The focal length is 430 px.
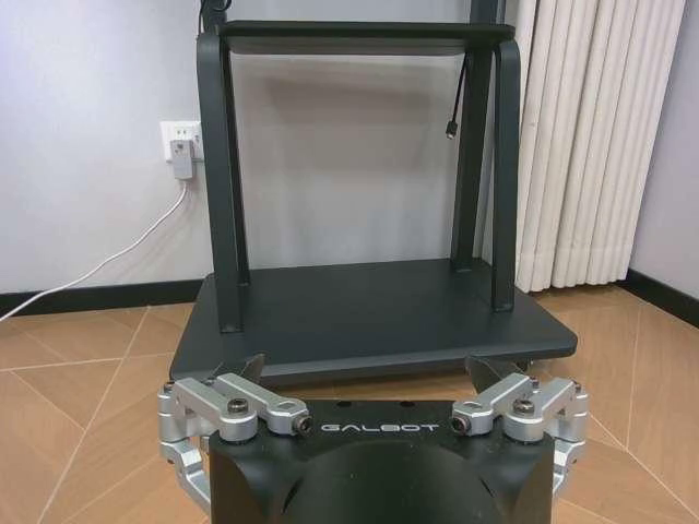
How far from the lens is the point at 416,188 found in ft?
3.563

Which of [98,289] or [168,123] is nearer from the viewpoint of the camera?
[168,123]

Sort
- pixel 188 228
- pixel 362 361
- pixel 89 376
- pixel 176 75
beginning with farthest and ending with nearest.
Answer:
pixel 188 228 > pixel 176 75 > pixel 89 376 > pixel 362 361

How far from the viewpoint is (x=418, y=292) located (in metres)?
0.929

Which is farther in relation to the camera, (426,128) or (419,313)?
(426,128)

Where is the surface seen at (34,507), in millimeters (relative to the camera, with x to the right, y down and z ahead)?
(-395, 310, 545)

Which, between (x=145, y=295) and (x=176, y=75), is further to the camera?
(x=145, y=295)

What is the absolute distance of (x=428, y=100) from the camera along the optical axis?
3.317ft

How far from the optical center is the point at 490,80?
2.921 feet

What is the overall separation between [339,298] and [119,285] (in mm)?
555

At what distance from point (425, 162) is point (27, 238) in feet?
3.105

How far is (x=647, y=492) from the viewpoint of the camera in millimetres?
558

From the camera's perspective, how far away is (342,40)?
0.696 meters

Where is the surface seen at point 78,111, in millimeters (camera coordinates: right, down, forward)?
(-555, -323, 888)

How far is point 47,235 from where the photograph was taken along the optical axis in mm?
968

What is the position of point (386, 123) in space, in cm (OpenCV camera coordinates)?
(10.2, -33.7, 101.3)

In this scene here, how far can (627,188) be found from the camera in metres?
1.017

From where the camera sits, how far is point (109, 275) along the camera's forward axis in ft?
3.376

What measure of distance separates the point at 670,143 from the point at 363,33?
0.798m

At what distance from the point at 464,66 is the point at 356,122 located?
0.863 feet

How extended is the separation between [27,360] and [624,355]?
47.03 inches

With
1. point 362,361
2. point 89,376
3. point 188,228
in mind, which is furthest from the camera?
point 188,228

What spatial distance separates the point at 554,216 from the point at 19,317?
129.5cm
